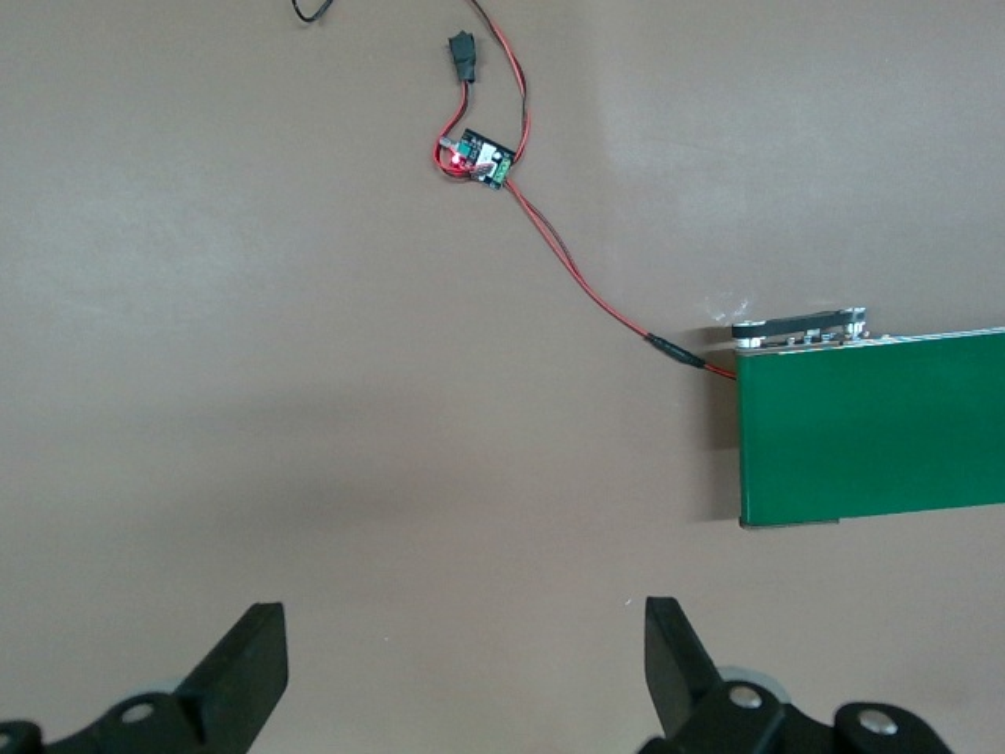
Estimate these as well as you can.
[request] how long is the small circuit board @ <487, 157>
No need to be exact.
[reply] 49 mm
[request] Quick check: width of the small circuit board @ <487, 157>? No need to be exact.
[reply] 33 mm
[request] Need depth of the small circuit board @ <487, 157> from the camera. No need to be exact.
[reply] 526 mm
